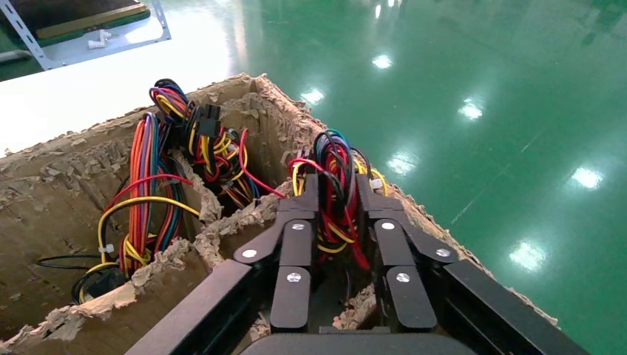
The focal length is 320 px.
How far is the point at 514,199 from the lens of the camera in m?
1.271

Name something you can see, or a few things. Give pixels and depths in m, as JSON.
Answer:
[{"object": "ragged cardboard box", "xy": [43, 192], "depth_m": 0.203}]

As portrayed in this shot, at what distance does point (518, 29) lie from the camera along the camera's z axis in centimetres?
219.1

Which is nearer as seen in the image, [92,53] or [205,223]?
[205,223]

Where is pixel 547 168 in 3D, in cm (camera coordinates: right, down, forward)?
(99.6, -5.6, 137.4)

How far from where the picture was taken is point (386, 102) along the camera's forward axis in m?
1.660

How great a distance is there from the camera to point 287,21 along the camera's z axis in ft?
7.283

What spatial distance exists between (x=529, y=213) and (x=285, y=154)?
4.266 feet

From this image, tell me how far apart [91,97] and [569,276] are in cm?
145.5

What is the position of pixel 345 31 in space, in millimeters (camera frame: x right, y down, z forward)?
(198, -992, 2128)

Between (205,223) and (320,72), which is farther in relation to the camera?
(320,72)

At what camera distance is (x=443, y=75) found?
1.815 metres

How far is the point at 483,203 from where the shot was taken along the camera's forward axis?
1.262 m

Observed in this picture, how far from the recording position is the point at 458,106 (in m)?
1.637

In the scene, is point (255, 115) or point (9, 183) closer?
point (9, 183)

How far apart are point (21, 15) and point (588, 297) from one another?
7.241ft

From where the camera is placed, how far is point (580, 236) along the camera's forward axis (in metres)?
1.168

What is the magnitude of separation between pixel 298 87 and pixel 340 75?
10.24 inches
